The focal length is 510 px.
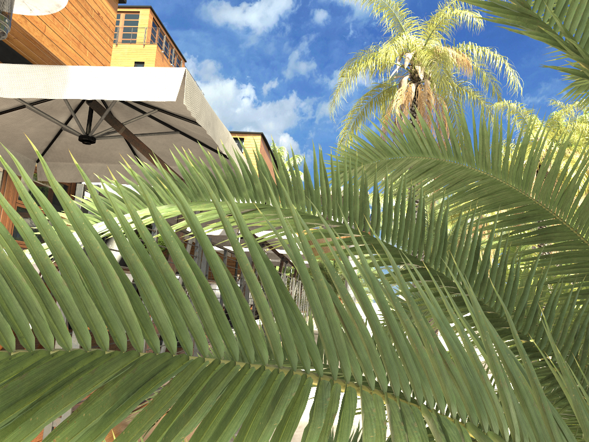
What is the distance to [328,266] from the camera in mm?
754

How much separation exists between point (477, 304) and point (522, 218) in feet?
3.95

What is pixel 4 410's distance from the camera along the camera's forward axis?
402 mm

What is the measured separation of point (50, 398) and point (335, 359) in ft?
1.05

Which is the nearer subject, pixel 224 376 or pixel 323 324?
pixel 224 376

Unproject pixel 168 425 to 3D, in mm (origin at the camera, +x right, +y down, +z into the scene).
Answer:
(-111, 188, 449)

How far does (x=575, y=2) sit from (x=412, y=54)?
55.7ft

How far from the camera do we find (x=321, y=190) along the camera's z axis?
1654mm

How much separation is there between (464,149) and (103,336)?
2.05m

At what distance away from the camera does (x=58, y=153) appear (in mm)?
5327

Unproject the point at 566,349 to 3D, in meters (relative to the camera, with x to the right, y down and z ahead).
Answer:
(0.72, 0.37, 1.35)

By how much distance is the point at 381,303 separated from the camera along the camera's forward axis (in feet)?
2.41

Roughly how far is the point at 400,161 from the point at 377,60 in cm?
1602

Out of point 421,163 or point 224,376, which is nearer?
point 224,376

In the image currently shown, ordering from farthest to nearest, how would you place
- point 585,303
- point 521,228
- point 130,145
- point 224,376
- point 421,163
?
point 130,145 > point 421,163 > point 521,228 > point 585,303 > point 224,376

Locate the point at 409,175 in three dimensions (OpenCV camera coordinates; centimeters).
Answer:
(56, -17, 248)

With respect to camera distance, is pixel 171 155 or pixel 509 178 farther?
pixel 171 155

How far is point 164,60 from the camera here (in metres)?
32.3

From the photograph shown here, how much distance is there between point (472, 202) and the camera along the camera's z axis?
2.09 metres

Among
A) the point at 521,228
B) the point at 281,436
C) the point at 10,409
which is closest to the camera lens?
the point at 10,409

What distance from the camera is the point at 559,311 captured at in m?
2.20

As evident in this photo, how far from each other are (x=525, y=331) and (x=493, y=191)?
875 millimetres

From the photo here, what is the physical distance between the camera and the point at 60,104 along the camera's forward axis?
446 cm
